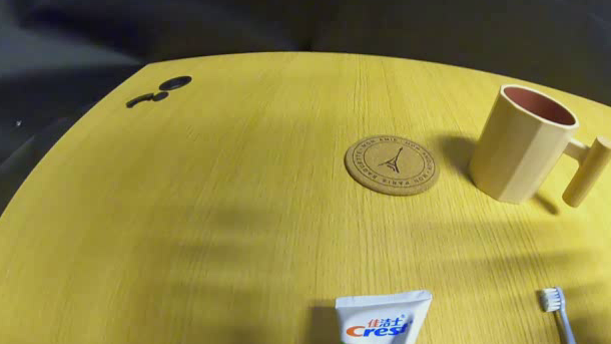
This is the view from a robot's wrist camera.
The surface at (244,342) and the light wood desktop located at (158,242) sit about 116 mm from each other.
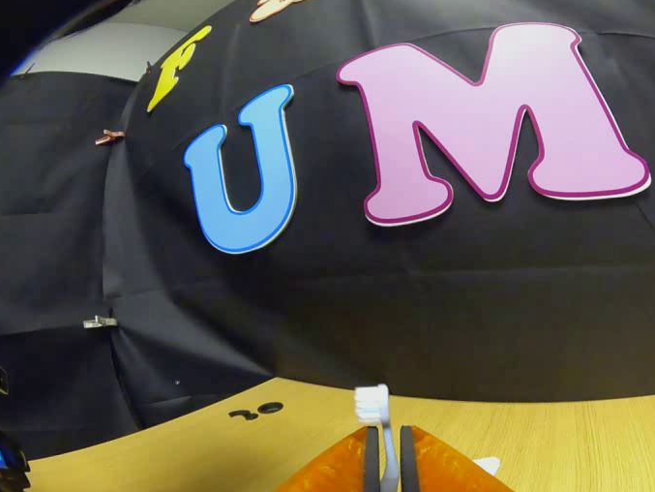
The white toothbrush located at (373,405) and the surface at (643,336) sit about 328 mm from each other.
